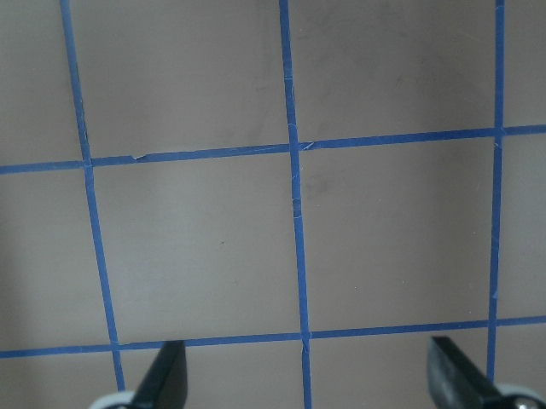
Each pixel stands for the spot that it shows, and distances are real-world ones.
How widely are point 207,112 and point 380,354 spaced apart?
37.4 cm

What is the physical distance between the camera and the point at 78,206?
0.48 m

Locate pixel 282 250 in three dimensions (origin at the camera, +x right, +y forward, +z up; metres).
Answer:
(0.010, 0.490, -0.056)

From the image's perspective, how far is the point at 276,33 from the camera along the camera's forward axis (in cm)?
44.6

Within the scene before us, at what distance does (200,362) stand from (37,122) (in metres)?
0.36

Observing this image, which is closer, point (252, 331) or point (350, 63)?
point (350, 63)

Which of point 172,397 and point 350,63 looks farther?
point 350,63

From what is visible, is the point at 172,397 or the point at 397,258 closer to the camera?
the point at 172,397

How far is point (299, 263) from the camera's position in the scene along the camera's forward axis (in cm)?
49.3

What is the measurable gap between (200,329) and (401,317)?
25.6 cm

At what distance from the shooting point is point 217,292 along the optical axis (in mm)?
501

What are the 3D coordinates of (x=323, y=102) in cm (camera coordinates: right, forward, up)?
(5.6, 45.8, 11.8)

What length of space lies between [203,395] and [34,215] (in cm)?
31.6

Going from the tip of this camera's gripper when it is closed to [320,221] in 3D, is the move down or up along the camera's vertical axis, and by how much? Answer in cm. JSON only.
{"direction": "up", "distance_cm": 3.6}

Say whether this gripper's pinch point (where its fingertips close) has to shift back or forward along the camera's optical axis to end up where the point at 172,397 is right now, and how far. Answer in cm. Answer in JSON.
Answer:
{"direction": "back", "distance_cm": 3.3}

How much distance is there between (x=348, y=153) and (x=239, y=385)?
333mm

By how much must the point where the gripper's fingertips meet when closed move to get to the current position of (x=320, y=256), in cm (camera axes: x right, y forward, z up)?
(4.5, 33.1, -0.6)

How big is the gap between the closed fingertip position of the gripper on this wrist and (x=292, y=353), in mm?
380

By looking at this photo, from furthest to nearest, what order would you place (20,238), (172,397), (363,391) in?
(363,391)
(20,238)
(172,397)

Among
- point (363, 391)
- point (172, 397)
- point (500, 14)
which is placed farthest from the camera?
point (363, 391)

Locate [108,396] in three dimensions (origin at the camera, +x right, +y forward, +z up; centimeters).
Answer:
(-22.2, 52.9, -25.7)

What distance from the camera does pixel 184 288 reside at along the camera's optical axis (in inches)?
19.70

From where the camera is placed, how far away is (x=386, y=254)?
0.49 meters

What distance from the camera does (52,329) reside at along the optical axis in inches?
20.15

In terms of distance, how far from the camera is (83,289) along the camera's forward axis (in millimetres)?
502

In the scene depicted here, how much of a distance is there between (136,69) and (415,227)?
0.38 metres

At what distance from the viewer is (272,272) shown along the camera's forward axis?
0.49 meters
